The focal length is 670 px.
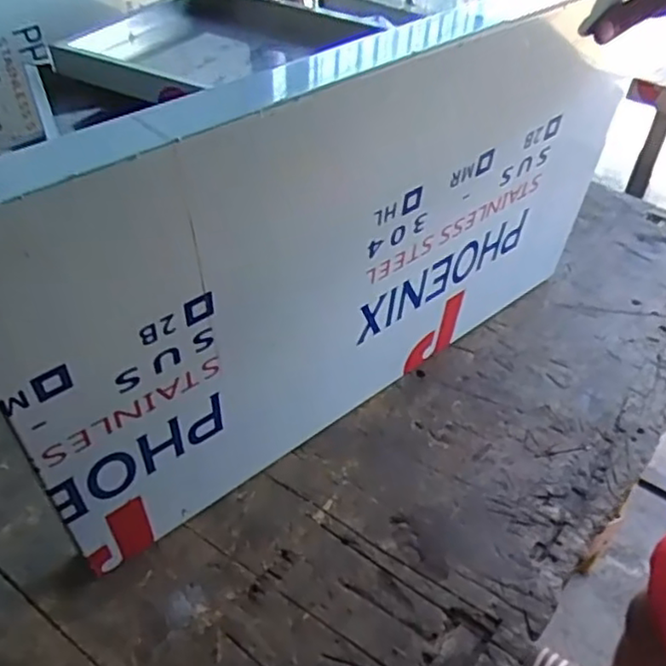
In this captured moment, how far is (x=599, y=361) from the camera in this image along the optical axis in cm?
66.9

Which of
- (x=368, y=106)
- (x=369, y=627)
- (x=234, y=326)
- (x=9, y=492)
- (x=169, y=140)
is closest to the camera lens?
(x=169, y=140)

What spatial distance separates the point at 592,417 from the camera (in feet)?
2.012

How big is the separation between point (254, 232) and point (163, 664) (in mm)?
304

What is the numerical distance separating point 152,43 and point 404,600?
993 millimetres

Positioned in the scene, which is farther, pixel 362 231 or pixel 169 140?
pixel 362 231

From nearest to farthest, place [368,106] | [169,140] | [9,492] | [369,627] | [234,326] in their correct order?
1. [169,140]
2. [368,106]
3. [234,326]
4. [369,627]
5. [9,492]

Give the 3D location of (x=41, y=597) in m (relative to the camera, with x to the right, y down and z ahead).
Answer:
(-0.217, 0.198, 0.502)

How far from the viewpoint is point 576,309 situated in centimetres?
73.5

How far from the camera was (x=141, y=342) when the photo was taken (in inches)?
15.04

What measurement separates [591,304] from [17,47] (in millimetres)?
980

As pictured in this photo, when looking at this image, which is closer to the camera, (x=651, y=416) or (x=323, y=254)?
(x=323, y=254)

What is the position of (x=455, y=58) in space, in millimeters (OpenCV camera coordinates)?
(75, -165, 411)

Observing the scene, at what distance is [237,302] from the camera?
0.413 meters

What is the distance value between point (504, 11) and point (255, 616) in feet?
5.944

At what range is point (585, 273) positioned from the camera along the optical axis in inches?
30.67

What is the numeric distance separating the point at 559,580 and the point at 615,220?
0.527 m

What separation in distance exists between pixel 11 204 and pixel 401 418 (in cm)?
40.9

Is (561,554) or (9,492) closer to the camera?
(561,554)

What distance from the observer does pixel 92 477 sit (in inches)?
16.83

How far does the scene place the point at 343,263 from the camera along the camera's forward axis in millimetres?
464

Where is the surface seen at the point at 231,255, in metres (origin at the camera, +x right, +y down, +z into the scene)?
(-0.057, -0.043, 0.387)

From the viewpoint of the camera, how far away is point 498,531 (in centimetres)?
53.1
